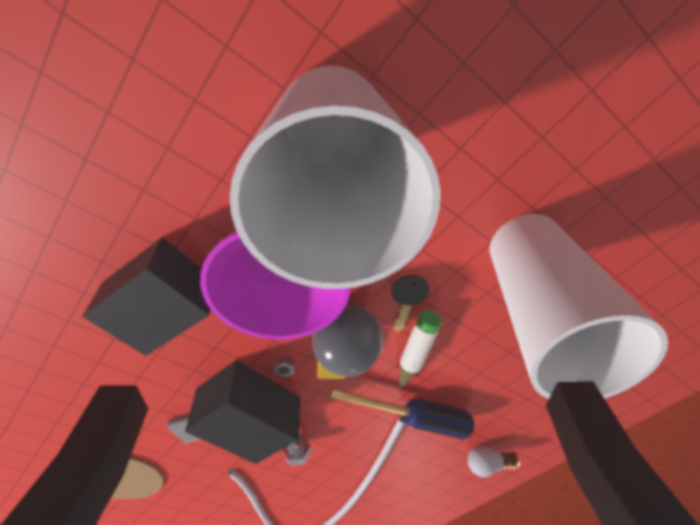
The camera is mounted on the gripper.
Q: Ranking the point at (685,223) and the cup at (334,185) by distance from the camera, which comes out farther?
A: The point at (685,223).
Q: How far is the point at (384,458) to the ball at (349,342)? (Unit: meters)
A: 0.229 m.
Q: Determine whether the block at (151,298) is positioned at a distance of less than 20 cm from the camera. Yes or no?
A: No.
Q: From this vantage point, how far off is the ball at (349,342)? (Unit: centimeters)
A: 30.4 cm.
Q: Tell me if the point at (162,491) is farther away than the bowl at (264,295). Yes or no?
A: Yes.
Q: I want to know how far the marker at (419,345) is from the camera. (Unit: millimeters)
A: 350 mm.
